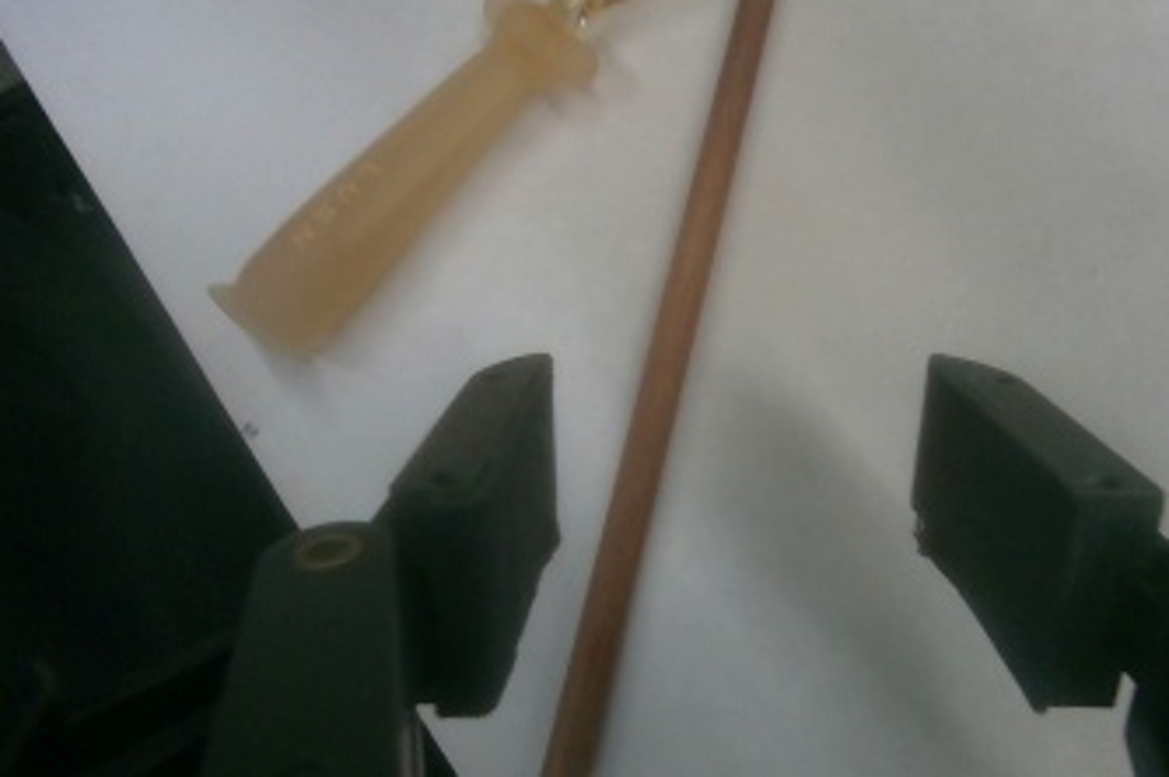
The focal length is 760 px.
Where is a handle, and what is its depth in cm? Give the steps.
Pixel: (316, 271)
Edge pixels: (249, 328), (558, 18)
Size in the image = √((558 - 249)² + (328 - 18)²) = 438 px
Actual size ≈ 7.7 cm
Distance = focal length · actual size / size in the image = 760 · 7.7 / 438 = 13.4 cm
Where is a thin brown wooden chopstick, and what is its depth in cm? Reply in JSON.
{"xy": [656, 411], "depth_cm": 13.8}
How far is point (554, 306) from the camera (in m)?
0.143
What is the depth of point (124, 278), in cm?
19.1
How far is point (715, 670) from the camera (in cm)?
13.3
